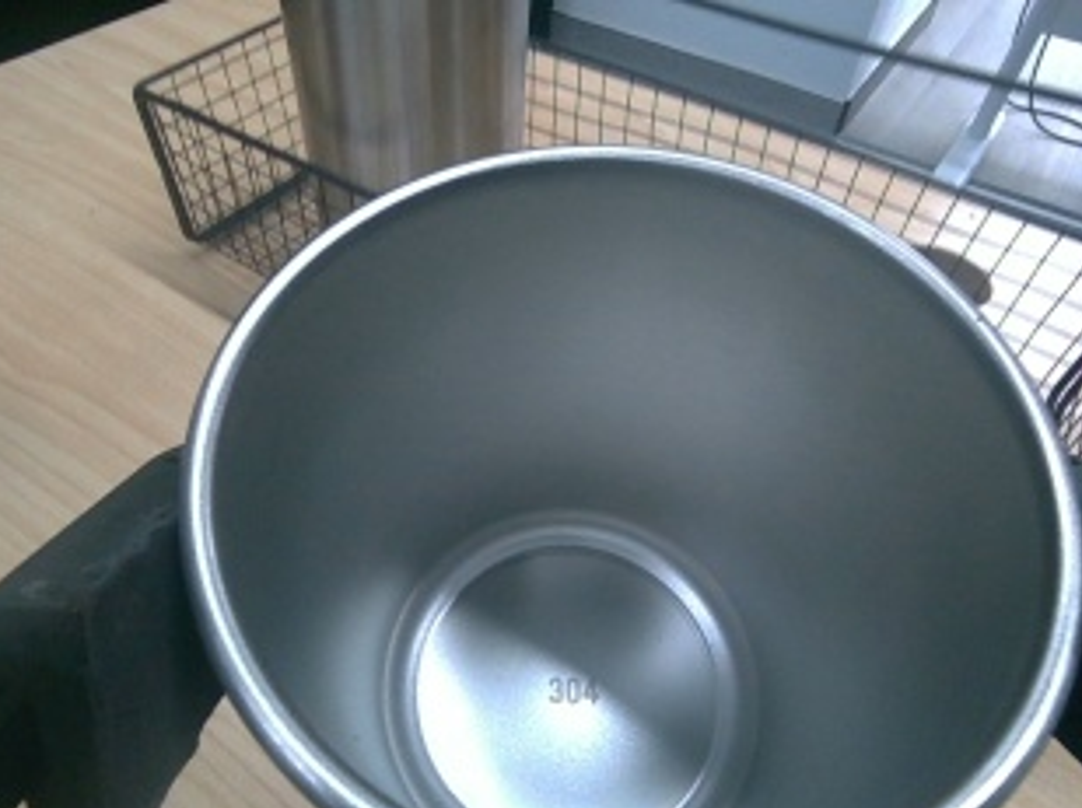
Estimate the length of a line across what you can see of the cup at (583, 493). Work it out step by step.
Actual size ≈ 8.0 cm
Opposite edges: (183, 493), (1069, 493)
Size in the image = 1069 - 183 = 886 px
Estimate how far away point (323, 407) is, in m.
0.086
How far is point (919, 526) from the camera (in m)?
0.085
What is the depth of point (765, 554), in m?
0.105
